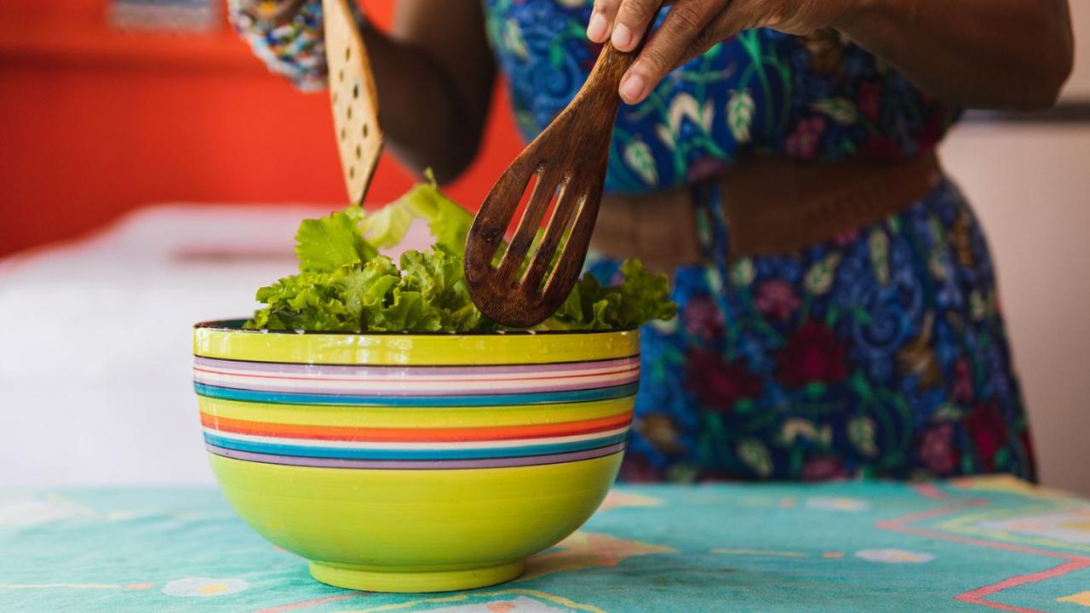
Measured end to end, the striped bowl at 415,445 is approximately 227 mm.
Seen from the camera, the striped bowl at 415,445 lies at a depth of 808 mm.
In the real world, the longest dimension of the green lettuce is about 236 mm.
